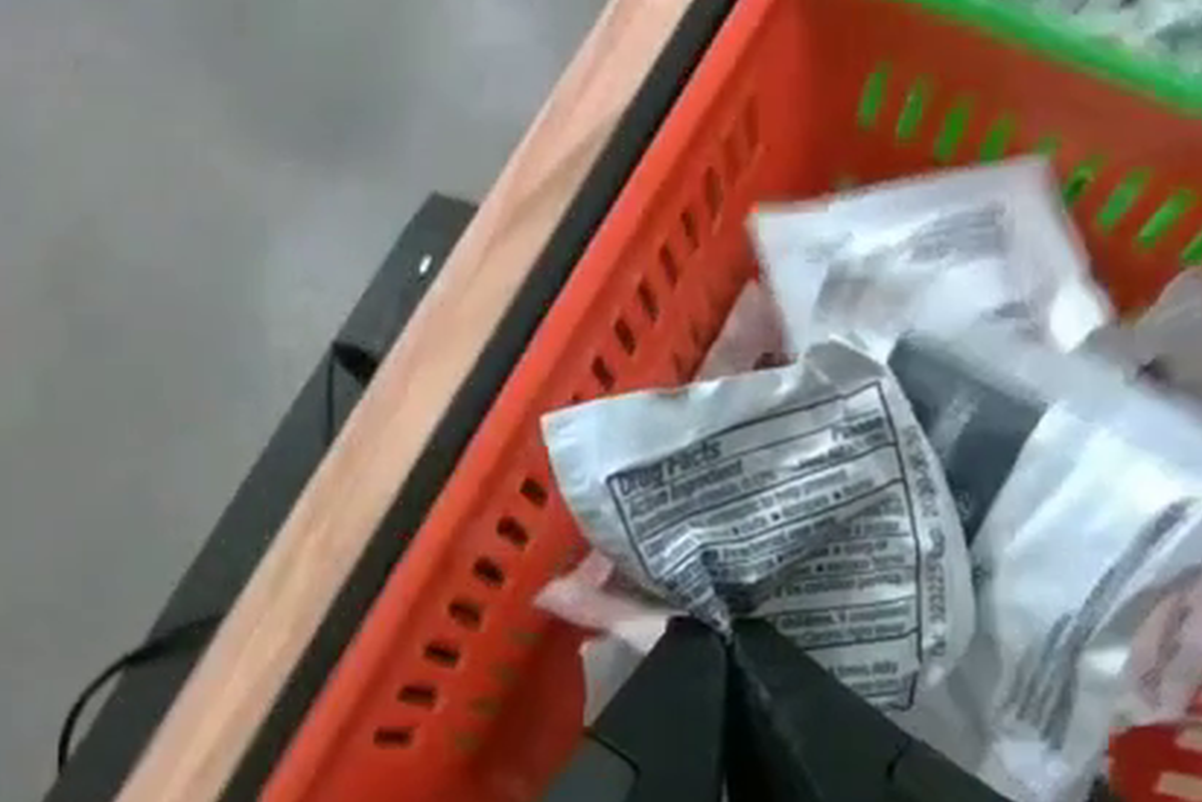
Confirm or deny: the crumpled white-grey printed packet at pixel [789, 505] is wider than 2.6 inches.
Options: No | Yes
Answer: No
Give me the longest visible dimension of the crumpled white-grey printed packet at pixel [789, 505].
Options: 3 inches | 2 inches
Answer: 2 inches
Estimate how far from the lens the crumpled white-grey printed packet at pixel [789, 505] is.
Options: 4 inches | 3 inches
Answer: 4 inches
